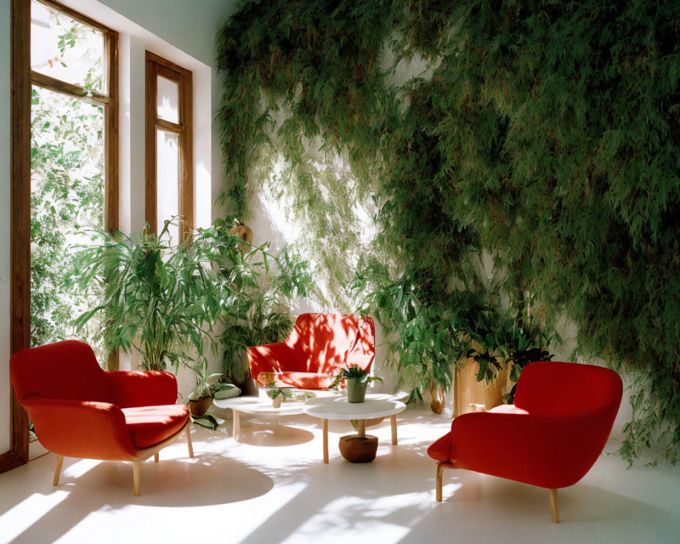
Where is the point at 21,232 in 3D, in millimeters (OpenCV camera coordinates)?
(-2098, -262, 3861)

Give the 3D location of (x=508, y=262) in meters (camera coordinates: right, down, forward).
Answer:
(1.37, -0.07, 4.76)

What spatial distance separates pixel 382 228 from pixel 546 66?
2.01 meters

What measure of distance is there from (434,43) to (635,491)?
3.67m

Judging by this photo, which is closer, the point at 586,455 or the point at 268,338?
the point at 586,455

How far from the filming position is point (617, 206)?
3742mm

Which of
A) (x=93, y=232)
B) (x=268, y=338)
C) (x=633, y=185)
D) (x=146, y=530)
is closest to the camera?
(x=146, y=530)

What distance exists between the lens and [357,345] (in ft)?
16.5

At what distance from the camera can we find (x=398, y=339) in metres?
5.40

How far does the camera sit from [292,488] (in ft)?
11.3

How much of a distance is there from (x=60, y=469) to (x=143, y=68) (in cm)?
331

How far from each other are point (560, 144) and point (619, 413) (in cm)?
212

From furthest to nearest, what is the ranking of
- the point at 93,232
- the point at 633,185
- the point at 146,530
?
the point at 93,232, the point at 633,185, the point at 146,530

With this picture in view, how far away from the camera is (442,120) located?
492 cm

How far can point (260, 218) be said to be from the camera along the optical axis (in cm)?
599

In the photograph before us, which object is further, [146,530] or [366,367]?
[366,367]

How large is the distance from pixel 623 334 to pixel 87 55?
456 cm

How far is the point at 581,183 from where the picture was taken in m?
3.89

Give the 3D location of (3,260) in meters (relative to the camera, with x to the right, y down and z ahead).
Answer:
(-2.14, -0.07, 3.72)

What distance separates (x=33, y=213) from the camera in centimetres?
415

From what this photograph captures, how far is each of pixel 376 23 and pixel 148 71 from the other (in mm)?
2094

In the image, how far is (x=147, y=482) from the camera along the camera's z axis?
11.6 feet

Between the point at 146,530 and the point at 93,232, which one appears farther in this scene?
the point at 93,232
